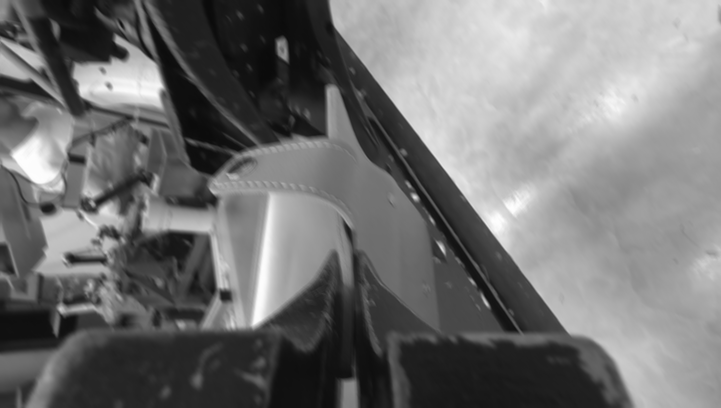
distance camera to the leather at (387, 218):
17.8 centimetres
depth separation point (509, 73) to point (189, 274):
315.2 centimetres
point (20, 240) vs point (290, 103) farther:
point (20, 240)
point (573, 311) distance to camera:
24.7 centimetres
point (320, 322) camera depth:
7.8 centimetres
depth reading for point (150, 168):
97.6 centimetres
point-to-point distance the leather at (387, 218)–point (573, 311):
16.2 centimetres
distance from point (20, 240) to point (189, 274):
311.2 centimetres
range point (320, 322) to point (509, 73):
30.1 centimetres
